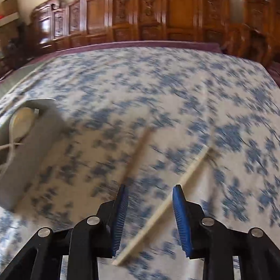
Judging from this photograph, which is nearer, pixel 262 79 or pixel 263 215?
pixel 263 215

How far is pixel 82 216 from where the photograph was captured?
0.177m

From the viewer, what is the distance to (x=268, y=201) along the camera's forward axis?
15.5cm

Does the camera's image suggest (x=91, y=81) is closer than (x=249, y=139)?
No

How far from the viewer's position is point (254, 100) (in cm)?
30.3

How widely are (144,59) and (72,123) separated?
33.0 centimetres

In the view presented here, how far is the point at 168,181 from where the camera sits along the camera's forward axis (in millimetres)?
199

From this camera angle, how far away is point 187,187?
0.622 ft

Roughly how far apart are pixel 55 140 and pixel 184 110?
0.240 m

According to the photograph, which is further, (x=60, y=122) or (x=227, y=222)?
(x=60, y=122)

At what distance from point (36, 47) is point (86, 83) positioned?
1.754 m

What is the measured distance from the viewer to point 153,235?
156mm

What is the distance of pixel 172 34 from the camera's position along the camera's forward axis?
1033 millimetres

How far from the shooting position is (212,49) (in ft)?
2.830

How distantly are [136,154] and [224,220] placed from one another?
0.477 ft

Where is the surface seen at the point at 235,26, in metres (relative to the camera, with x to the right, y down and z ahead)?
(0.452, -0.570, 0.573)

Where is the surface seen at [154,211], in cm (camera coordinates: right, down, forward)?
(1.6, 8.0, 17.5)
